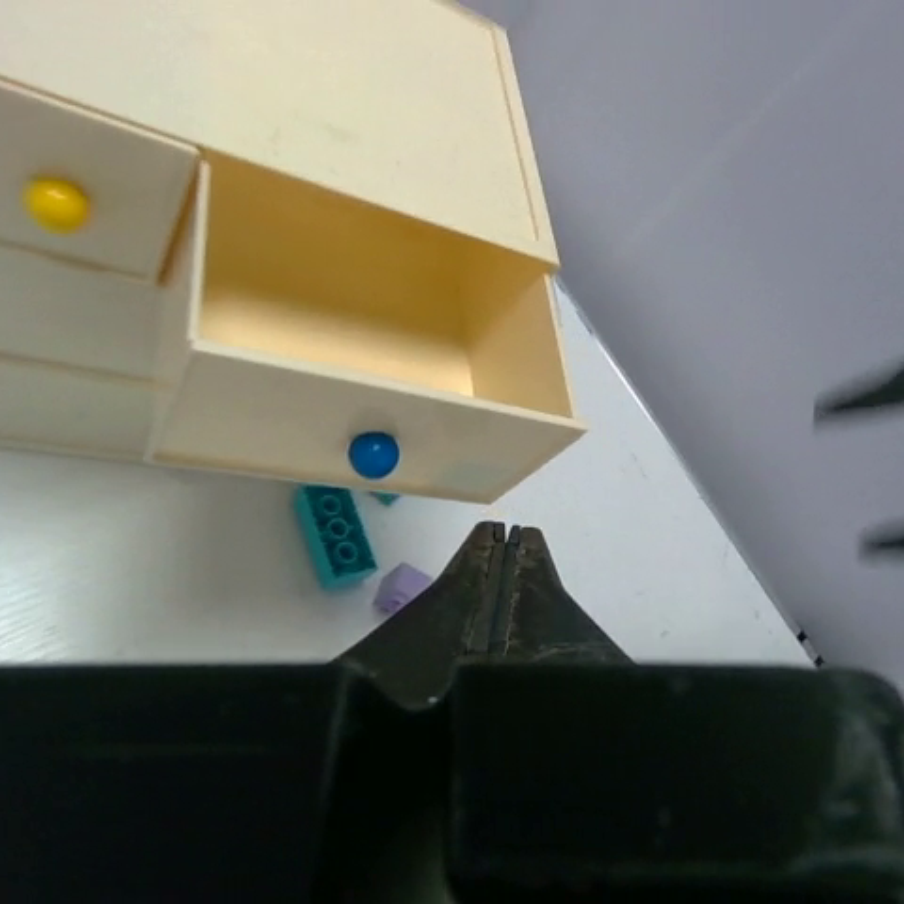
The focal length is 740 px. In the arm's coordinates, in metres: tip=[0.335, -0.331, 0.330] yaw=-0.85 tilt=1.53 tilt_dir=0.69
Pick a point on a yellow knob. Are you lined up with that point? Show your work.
Yellow knob: at (57, 206)
Going straight down, the gripper lands at: (158, 807)
Offset right in the picture ~ -0.119 m
Offset up in the picture ~ 0.139 m
Picture right, in the arm's axes = (cos(yaw), sin(yaw)) = (cos(-0.85), sin(-0.85)) = (0.660, -0.751)
Picture up, in the arm's axes = (-sin(yaw), cos(yaw)) = (0.751, 0.660)
Move = offset right * picture right + offset up * picture up = -0.119 * (0.660, -0.751) + 0.139 * (0.751, 0.660) = (0.026, 0.181) m
Goal = tip + move = (0.335, -0.331) + (0.026, 0.181) = (0.361, -0.150) m
Length of the move = sqrt(0.026**2 + 0.181**2) = 0.183 m
Lined up (within 0.02 m)? 0.183 >= 0.02, so no
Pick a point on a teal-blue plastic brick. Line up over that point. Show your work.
Teal-blue plastic brick: at (343, 556)
Going straight down, the gripper lands at: (158, 807)
Offset right in the picture ~ 0.063 m
Offset up in the picture ~ 0.150 m
Picture right, in the arm's axes = (cos(yaw), sin(yaw)) = (cos(-0.85), sin(-0.85)) = (0.660, -0.751)
Picture up, in the arm's axes = (-sin(yaw), cos(yaw)) = (0.751, 0.660)
Move = offset right * picture right + offset up * picture up = 0.063 * (0.660, -0.751) + 0.150 * (0.751, 0.660) = (0.154, 0.052) m
Goal = tip + move = (0.335, -0.331) + (0.154, 0.052) = (0.489, -0.279) m
Length of the move = sqrt(0.154**2 + 0.052**2) = 0.163 m
Lined up before the move (within 0.02 m)? 0.163 >= 0.02, so no
